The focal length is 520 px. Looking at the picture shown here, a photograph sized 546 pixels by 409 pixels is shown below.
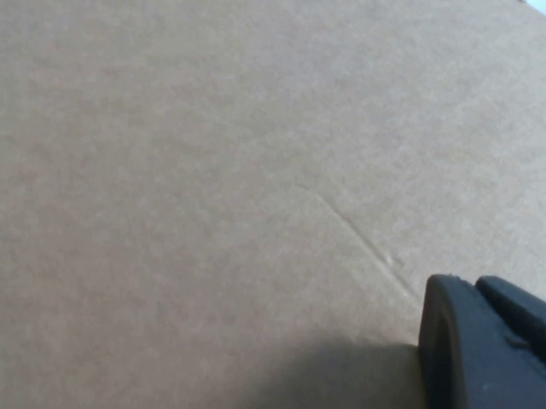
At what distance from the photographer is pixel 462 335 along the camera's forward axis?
0.089 meters

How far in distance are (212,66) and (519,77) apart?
0.117 m

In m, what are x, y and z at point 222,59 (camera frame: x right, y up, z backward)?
(-0.017, 0.050, -0.173)

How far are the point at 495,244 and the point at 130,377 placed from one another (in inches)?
3.98

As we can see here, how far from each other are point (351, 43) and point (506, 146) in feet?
0.214

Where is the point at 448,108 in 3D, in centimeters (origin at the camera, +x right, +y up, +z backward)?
(5.9, 3.4, -17.7)

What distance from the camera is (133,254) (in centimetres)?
12.4

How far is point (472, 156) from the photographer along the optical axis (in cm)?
16.5

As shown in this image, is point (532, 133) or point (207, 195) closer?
point (207, 195)

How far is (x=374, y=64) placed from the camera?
0.184 meters

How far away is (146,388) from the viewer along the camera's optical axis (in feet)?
0.345

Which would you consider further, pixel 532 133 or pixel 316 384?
pixel 532 133

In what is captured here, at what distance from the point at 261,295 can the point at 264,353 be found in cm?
1.4

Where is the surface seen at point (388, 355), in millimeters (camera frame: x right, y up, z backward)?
(26, -33, -118)

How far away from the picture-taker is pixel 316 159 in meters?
0.152

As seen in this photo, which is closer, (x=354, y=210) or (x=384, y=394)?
(x=384, y=394)

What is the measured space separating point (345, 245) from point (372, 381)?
0.035 m

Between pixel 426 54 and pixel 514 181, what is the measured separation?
0.062 meters

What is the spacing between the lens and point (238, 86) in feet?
0.543

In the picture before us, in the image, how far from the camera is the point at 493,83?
7.56 inches

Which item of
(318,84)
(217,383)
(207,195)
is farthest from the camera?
(318,84)

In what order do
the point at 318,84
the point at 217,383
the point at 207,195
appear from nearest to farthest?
the point at 217,383
the point at 207,195
the point at 318,84

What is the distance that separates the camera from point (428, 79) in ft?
0.605
